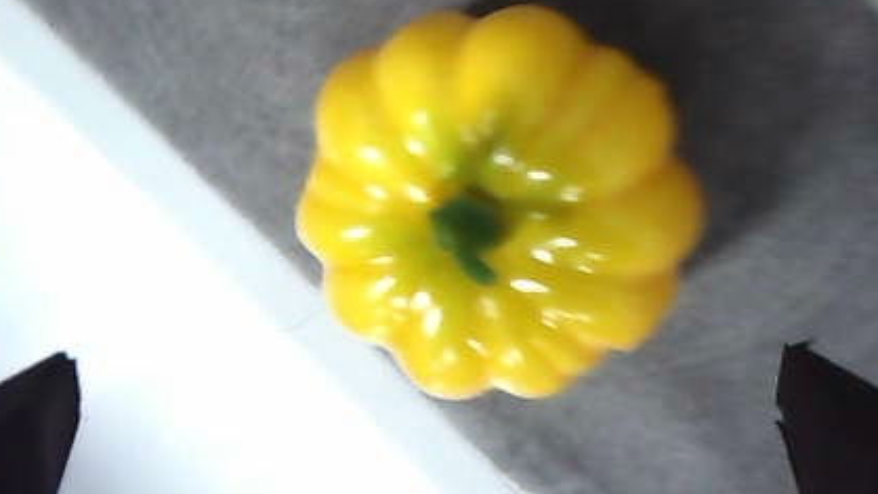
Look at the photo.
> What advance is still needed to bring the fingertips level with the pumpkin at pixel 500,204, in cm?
5.9 centimetres
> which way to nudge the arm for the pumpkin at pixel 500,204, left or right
right
